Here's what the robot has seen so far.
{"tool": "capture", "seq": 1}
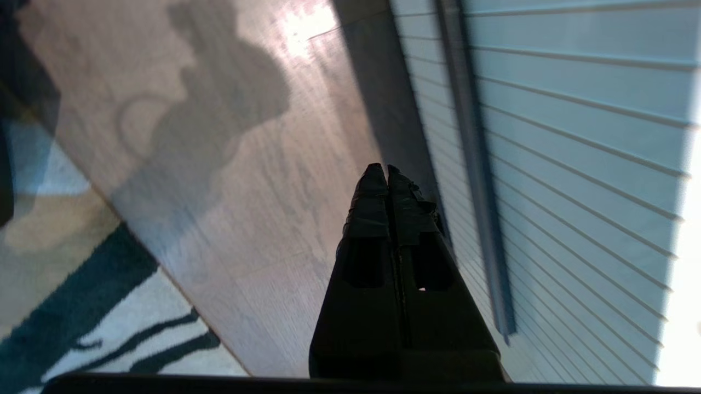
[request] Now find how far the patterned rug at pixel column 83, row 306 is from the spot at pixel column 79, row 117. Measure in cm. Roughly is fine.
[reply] 31 cm
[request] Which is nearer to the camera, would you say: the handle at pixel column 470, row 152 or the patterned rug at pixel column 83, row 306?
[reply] The handle
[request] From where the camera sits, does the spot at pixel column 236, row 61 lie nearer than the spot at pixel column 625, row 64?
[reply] No
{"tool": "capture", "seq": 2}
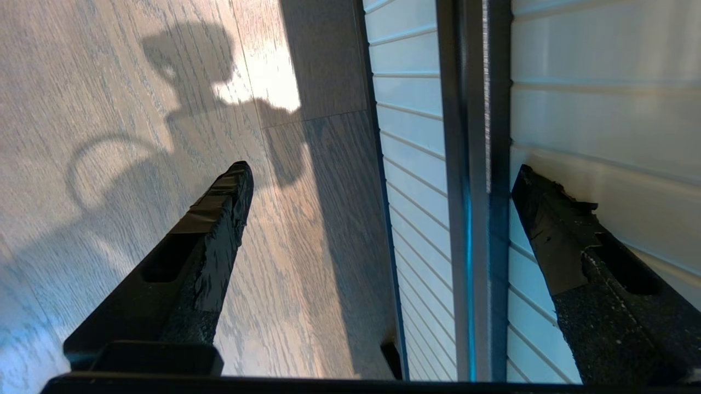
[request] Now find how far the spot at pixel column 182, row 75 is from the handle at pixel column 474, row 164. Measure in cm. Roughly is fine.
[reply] 31 cm
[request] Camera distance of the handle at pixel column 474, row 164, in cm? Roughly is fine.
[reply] 13 cm
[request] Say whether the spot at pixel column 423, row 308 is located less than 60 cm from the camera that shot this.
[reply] Yes
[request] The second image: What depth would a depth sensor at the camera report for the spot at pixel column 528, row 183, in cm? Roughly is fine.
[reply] 12 cm
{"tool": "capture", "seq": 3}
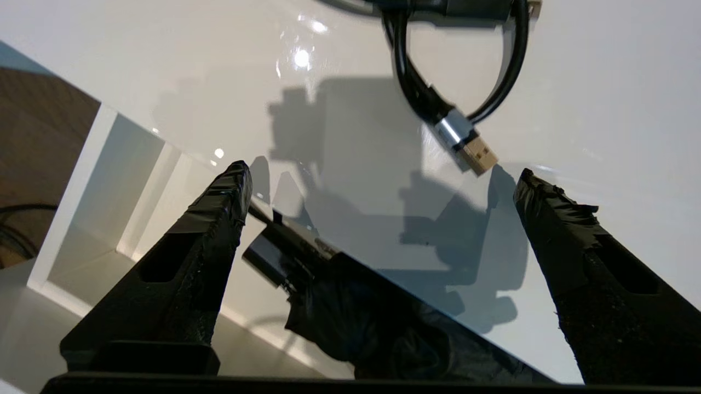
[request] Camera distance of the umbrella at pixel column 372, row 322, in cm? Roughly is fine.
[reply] 25 cm
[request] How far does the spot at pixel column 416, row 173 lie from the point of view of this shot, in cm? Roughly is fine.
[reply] 15 cm
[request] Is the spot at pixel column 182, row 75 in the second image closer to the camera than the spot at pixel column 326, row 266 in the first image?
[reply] Yes
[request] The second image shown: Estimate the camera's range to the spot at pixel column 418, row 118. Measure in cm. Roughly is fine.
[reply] 19 cm
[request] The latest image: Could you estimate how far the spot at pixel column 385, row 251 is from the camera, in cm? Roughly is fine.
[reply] 16 cm
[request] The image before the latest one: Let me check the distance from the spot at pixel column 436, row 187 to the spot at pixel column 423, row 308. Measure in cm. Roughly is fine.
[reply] 12 cm
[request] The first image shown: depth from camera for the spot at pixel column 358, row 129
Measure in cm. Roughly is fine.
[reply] 54 cm
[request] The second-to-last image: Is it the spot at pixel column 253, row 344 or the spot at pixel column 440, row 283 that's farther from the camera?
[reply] The spot at pixel column 253, row 344
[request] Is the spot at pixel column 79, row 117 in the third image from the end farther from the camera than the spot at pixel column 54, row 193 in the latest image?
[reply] No
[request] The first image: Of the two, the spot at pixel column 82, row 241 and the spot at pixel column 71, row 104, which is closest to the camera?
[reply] The spot at pixel column 71, row 104
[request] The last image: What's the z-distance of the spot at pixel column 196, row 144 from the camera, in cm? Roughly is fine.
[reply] 15 cm
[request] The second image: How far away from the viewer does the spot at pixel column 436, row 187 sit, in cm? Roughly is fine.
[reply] 19 cm
